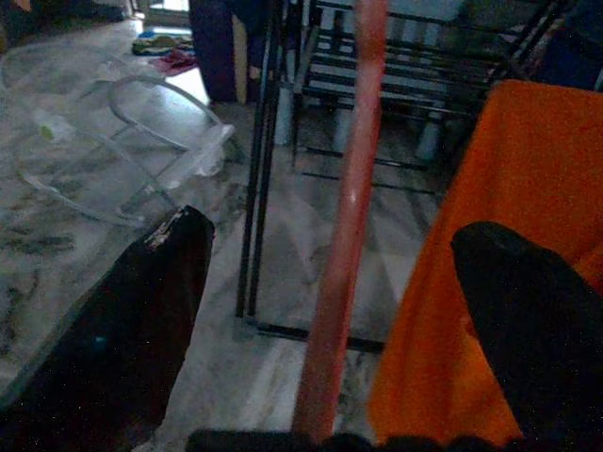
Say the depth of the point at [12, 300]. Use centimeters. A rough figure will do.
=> 85 centimetres, roughly.
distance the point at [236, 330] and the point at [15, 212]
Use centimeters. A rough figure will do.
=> That's roughly 69 centimetres.
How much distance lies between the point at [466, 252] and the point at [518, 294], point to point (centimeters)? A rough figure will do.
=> Estimated: 2 centimetres.
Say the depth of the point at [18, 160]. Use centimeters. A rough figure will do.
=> Somewhere near 114 centimetres.
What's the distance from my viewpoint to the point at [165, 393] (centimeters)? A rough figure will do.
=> Maybe 8 centimetres.
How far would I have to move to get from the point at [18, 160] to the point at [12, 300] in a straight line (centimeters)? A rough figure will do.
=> roughly 51 centimetres
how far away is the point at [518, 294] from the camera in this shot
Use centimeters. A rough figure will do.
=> 8 centimetres from the camera.
